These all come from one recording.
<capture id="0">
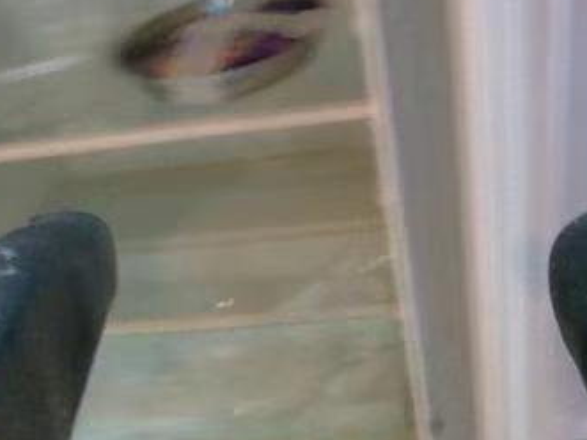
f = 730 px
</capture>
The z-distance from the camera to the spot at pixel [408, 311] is 38 cm.
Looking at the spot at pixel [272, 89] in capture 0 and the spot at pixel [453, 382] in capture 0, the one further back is the spot at pixel [272, 89] in capture 0.
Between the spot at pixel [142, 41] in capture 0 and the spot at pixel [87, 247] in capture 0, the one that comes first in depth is the spot at pixel [87, 247] in capture 0.
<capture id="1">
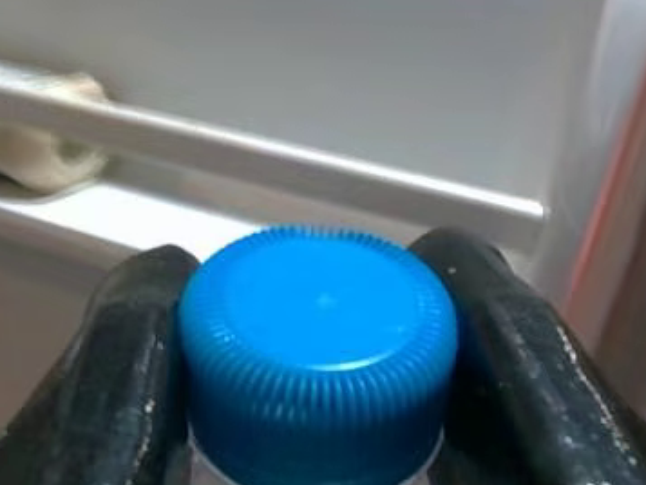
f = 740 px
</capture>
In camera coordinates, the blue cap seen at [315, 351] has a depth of 7 cm.
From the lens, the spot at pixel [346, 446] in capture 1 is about 7 cm away.
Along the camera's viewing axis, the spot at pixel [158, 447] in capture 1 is 6 cm out.
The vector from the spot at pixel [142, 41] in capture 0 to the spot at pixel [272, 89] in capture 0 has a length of 13 cm.
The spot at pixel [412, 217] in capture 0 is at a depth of 34 cm.
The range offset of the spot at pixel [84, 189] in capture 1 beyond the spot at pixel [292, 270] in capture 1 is 20 cm.
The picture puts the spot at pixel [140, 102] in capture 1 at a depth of 29 cm.
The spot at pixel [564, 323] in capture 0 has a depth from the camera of 10 cm.
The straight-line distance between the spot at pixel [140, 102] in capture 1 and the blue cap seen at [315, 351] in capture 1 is 24 cm.
